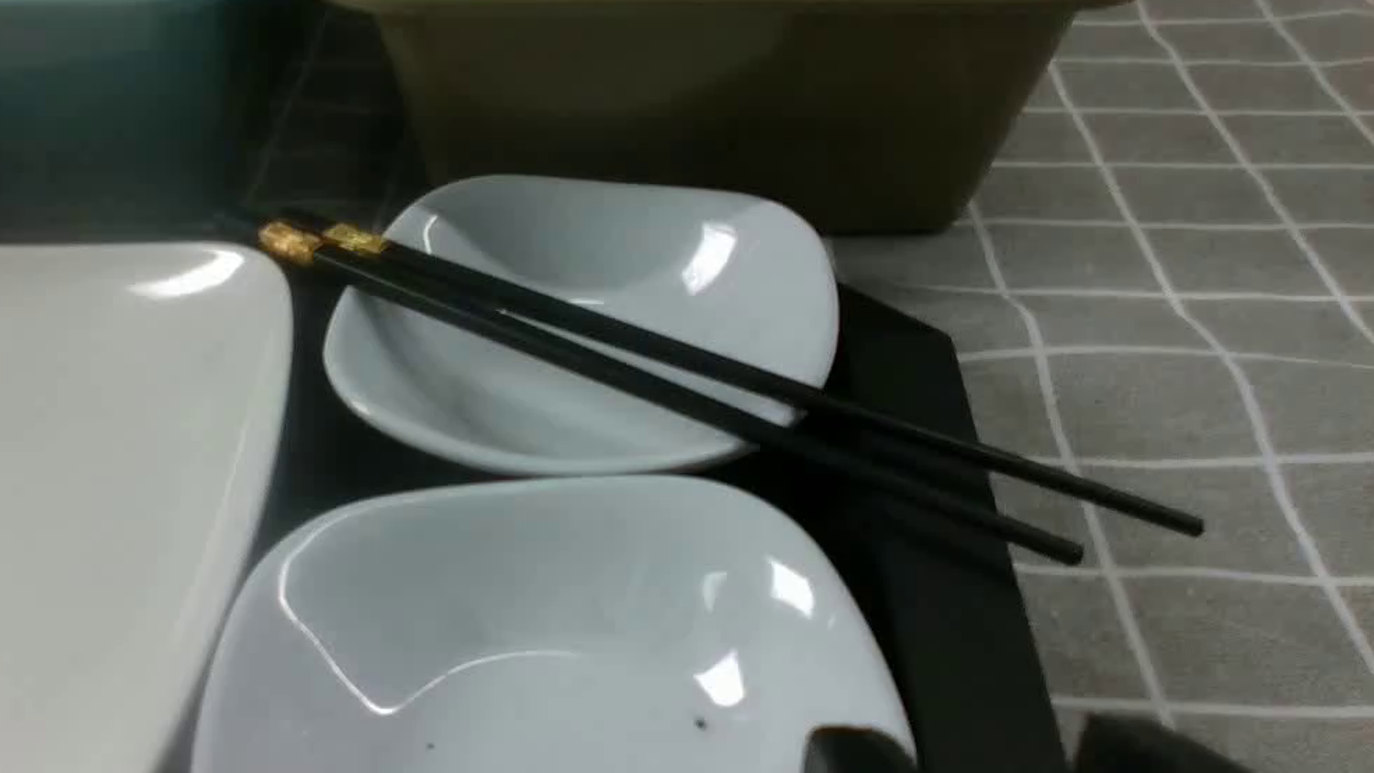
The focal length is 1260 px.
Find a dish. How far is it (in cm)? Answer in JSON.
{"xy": [539, 663], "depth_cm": 27.2}
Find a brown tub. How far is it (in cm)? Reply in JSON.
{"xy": [818, 91], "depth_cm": 34.5}
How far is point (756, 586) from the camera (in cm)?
25.8
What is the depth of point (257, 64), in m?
0.41
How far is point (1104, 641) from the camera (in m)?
0.28
